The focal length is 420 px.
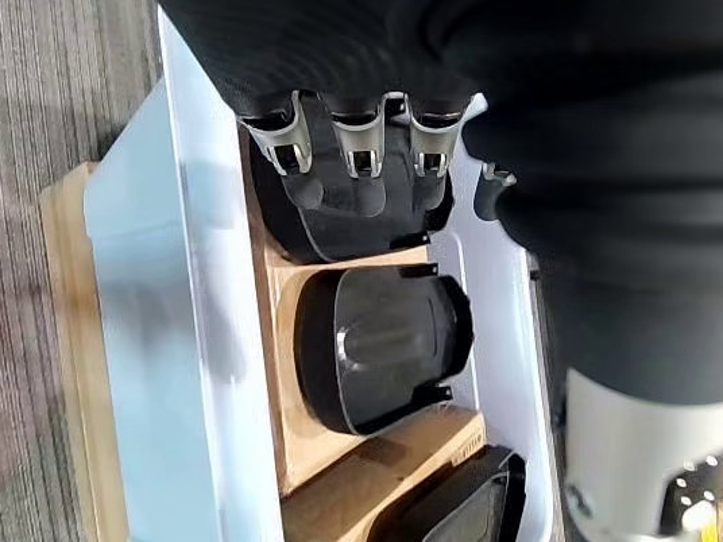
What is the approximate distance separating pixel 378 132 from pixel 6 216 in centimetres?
55.8

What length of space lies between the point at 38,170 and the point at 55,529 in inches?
16.95

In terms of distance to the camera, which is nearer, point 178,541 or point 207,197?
point 207,197

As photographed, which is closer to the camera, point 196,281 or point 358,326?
point 196,281

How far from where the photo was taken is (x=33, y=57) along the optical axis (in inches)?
22.16

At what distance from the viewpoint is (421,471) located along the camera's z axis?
362 mm

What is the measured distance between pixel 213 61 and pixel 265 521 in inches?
7.95

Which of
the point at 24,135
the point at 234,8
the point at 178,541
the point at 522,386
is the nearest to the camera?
the point at 234,8

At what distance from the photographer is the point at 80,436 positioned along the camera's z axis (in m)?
0.497

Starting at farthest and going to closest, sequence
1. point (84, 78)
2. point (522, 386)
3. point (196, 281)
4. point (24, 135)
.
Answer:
point (84, 78) > point (24, 135) > point (522, 386) > point (196, 281)

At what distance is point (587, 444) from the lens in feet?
0.223

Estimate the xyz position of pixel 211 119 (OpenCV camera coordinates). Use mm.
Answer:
(-72, -72, 214)

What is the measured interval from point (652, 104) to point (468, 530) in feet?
1.370

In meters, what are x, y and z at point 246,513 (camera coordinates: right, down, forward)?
(-0.056, 0.118, 0.204)

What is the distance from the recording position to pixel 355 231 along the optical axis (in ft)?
1.189

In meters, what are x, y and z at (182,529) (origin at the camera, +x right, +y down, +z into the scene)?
(-0.136, 0.198, 0.323)

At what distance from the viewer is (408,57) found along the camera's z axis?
7.5 centimetres

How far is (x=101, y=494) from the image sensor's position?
18.03 inches

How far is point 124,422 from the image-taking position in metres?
0.401

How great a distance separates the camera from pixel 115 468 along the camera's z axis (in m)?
0.427

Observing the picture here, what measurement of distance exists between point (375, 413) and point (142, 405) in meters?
0.198

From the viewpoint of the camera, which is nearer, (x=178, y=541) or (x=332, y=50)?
(x=332, y=50)
